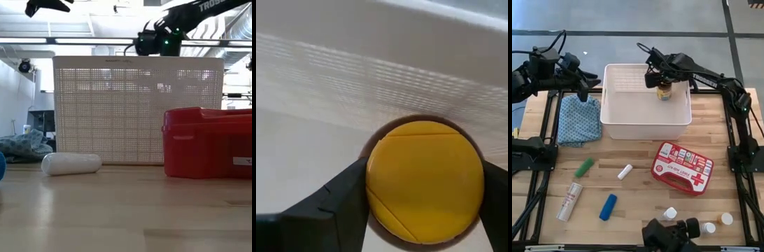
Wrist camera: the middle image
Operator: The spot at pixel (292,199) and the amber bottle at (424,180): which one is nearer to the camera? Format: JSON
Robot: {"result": "amber bottle at (424,180)"}
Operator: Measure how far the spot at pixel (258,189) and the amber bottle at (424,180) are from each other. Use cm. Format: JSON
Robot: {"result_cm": 22.4}
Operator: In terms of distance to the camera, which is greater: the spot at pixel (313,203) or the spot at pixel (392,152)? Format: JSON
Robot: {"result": "spot at pixel (392,152)"}
